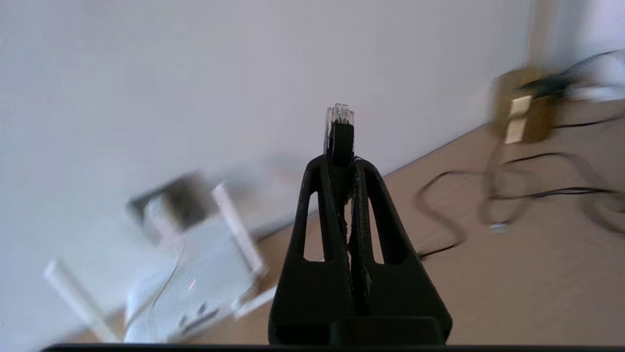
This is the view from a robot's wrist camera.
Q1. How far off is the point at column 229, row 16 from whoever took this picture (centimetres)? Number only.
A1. 40.6

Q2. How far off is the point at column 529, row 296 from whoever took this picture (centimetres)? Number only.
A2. 42.5

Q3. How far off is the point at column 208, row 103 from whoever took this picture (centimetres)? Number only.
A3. 44.1

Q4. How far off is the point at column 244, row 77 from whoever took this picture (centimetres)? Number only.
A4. 44.7

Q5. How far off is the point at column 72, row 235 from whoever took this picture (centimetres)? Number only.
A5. 44.2

